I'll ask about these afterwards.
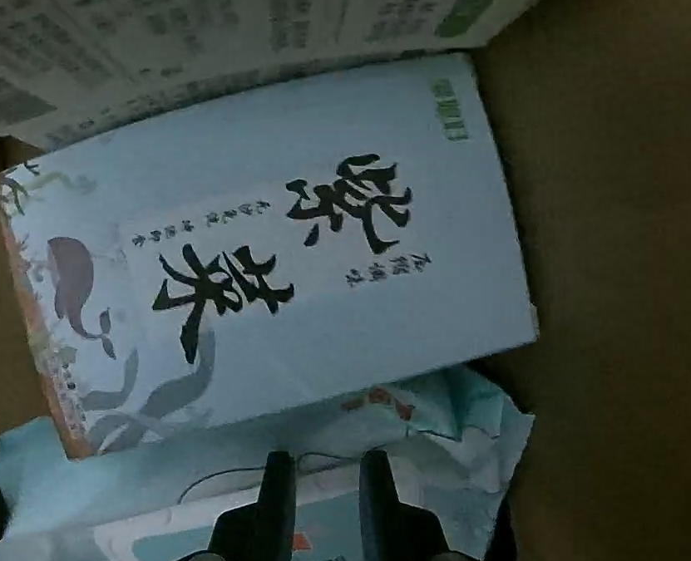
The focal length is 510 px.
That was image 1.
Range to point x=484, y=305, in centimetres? That's 12.3 centimeters.
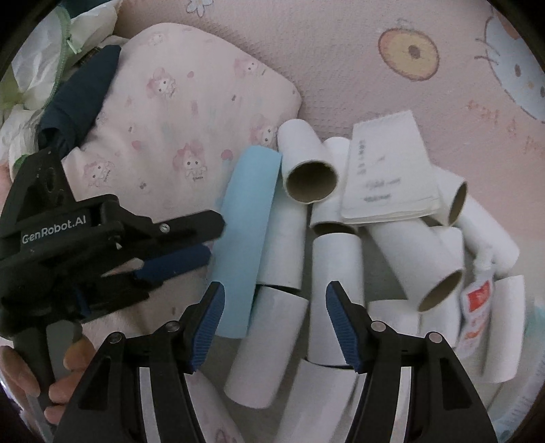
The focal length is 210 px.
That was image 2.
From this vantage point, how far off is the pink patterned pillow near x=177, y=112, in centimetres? 16.1 centimeters, roughly.
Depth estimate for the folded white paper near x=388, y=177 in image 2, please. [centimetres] About 14.5 centimeters.
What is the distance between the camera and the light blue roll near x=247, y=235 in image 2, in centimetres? I'd say 15.7 centimeters.
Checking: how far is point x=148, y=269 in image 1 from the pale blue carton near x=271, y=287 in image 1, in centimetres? About 3.0 centimeters, straight-line.
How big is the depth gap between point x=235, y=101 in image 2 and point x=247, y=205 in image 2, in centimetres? Estimated 2.5 centimeters.
